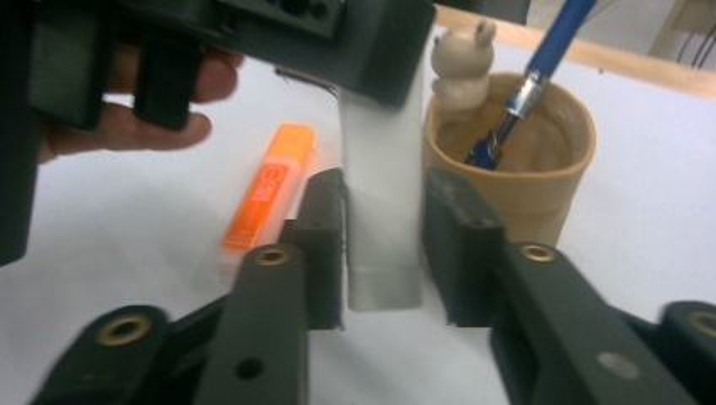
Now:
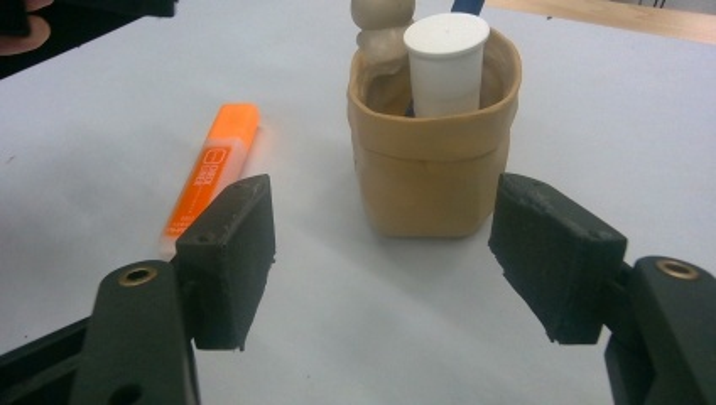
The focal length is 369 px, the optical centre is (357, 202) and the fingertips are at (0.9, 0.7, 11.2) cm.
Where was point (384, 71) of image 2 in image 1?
[455, 118]
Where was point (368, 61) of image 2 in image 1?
[443, 107]
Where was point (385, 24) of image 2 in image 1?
[463, 75]
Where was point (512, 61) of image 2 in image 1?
[586, 126]
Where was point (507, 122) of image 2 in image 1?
[573, 185]
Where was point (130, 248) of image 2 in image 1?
[188, 257]
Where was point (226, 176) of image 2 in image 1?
[283, 195]
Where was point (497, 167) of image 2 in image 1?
[557, 226]
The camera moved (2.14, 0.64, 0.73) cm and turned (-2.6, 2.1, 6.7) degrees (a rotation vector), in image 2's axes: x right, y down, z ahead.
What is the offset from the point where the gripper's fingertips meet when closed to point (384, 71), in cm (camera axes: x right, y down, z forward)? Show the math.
Same point in image 1: (455, 118)
Lens distortion: small
With the camera's turn undone = (455, 118) rotated by (2.6, -2.1, -6.7) degrees = (430, 91)
Parallax in x = 430 - 384 = 46 px
Pixels from centre = 430 - 357 = 73 px
Depth = (focal length * move right - pixels from centre * move ahead) / parallax = (369 * 2.14 - 73 * 0.73) / 46 = (789.66 - 53.29) / 46 = 736.37 / 46 = 16.0 cm
Right of the camera = (x - centre x) * depth / focal length = (384 - 357) * 16.0 / 369 = 1.2 cm
Down from the camera = (y - centre y) * depth / focal length = (71 - 202) * 16.0 / 369 = -5.7 cm
Offset = (right, down, depth) - fingertips = (1.2, -5.7, 16.0) - (0.9, 0.7, 11.2) = (0.3, -6.4, 4.8) cm
Between the fingers? no
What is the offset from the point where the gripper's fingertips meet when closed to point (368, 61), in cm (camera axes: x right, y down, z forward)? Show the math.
Same point in image 1: (443, 107)
Lens distortion: small
With the camera's turn undone = (443, 107) rotated by (2.6, -2.1, -6.7) degrees = (417, 81)
Parallax in x = 417 - 368 = 49 px
Pixels from centre = 417 - 357 = 60 px
Depth = (focal length * move right - pixels from centre * move ahead) / parallax = (369 * 2.14 - 60 * 0.73) / 49 = (789.66 - 43.8) / 49 = 745.86 / 49 = 15.2 cm
Right of the camera = (x - centre x) * depth / focal length = (368 - 357) * 15.2 / 369 = 0.5 cm
Down from the camera = (y - centre y) * depth / focal length = (61 - 202) * 15.2 / 369 = -5.8 cm
Offset = (right, down, depth) - fingertips = (0.5, -5.8, 15.2) - (0.9, 0.7, 11.2) = (-0.4, -6.5, 4.0) cm
Between the fingers? no
